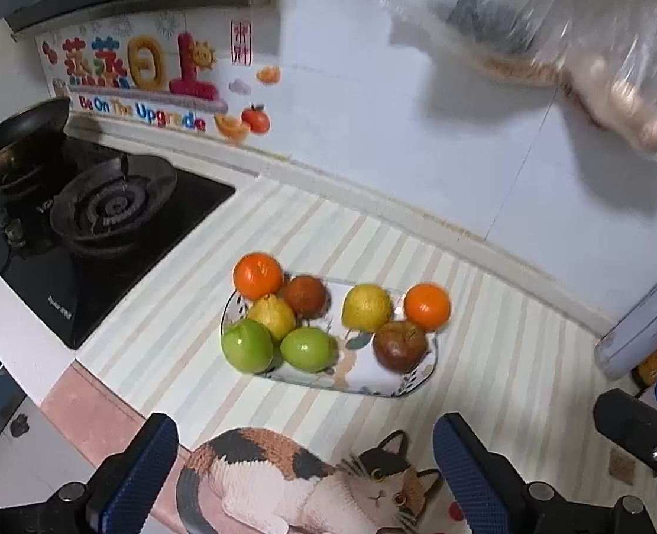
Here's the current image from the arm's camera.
(1) What is the distance between the gas stove seen at 93,227 and the patterned plate seen at 362,381, measured point to point? Measure in metres. Return JSON.
Solution: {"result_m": 0.485}
(2) What is the distance between pixel 400,106 and pixel 265,135, measured point to point? Measure in metres. Return JSON.
Solution: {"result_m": 0.264}
(3) What is the distance between pixel 449,445 and pixel 53,278, measured point to point? Measure in metres. Return JSON.
Solution: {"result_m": 0.619}
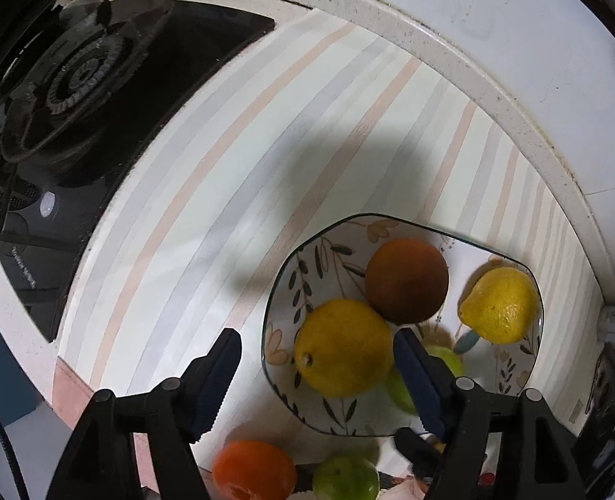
(4) What is the distance between the brown-orange fruit seen at 406,279 and the striped mat seen at 213,195, measured point to point? Measure in metres. Return JSON.
Solution: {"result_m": 0.144}
(5) What is the distance between the big lemon seen at 344,347 and the floral bowl seen at 285,279, measured point to point? Measure in metres. Return JSON.
Solution: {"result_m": 0.053}
(6) What is the distance between pixel 399,475 and pixel 266,375, measured point to point? Measure in metres. Return JSON.
Solution: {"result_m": 0.194}
